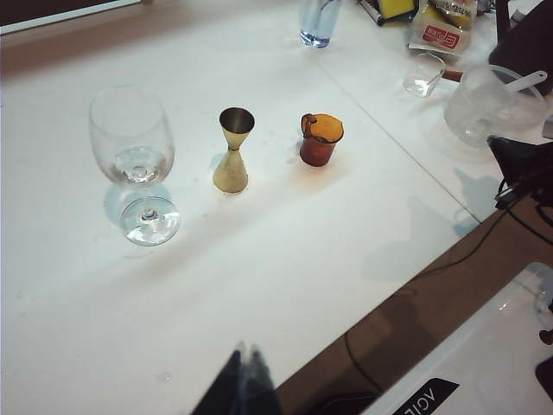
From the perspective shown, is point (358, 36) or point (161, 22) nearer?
point (161, 22)

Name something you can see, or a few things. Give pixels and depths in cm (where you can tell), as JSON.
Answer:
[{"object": "gold hourglass jigger", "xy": [233, 151], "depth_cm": 52.3}, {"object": "tall clear wine glass", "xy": [134, 156]}, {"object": "small amber measuring cup", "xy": [320, 140], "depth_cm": 57.8}]

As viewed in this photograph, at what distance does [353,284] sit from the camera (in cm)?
52.5

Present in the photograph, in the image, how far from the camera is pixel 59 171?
0.538 m

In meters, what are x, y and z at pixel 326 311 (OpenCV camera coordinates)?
(0.054, 0.131, 0.498)

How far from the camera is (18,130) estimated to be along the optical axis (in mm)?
561

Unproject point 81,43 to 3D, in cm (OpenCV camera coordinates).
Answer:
(-34.5, -28.1, 67.2)

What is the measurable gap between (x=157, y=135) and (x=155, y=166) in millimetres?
38

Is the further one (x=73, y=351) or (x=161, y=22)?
(x=161, y=22)

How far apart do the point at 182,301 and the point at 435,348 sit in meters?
0.320

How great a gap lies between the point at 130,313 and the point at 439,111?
0.629 meters

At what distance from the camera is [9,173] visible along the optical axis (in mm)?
523

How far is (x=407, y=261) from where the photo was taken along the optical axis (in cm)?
55.8

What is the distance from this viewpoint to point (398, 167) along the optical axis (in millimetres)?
650

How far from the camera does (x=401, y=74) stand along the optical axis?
781 mm

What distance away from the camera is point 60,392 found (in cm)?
40.6

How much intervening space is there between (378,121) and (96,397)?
58.4 cm

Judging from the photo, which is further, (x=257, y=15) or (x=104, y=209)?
(x=257, y=15)
